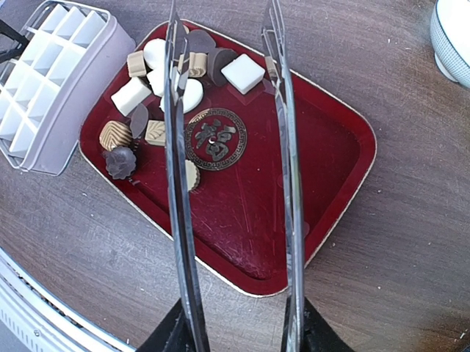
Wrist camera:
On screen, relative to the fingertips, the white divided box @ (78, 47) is higher.
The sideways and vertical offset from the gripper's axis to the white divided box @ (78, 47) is 16.2 cm to the left and 12.7 cm up.
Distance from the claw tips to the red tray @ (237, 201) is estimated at 11.5 cm.
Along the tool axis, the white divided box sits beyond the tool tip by 16.3 cm.
